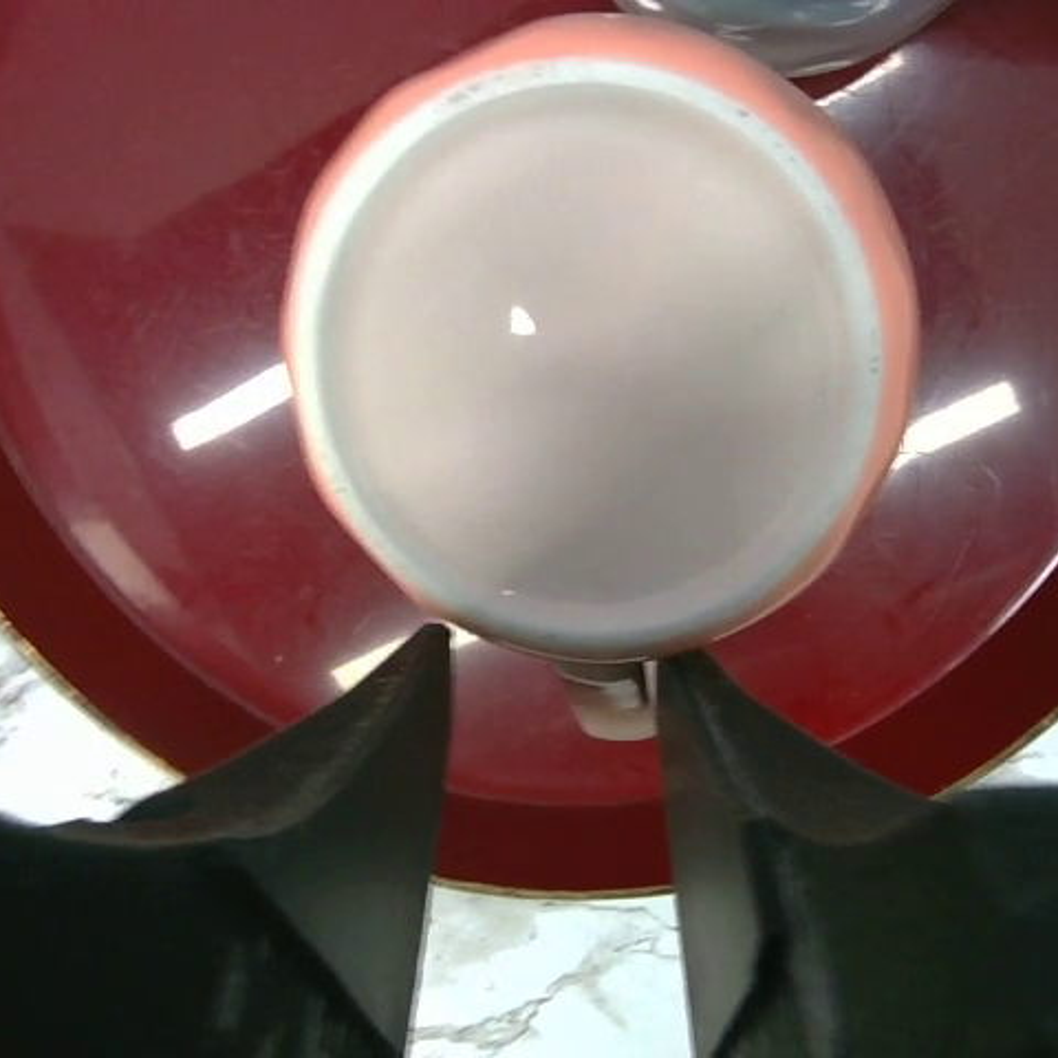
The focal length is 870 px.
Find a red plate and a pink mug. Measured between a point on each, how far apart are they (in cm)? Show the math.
Red plate: at (109, 170), depth: about 19.3 cm
Pink mug: at (598, 309), depth: about 10.9 cm
Difference in the image plane: about 12.2 cm
Depth difference = 19.3 - 10.9 = 8.4 cm
Distance = sqrt(difference in the image plane^2 + depth difference^2) = sqrt(12.2^2 + 8.4^2) = 14.8 cm
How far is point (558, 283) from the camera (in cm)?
10.8
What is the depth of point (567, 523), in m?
0.116
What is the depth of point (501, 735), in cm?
22.8
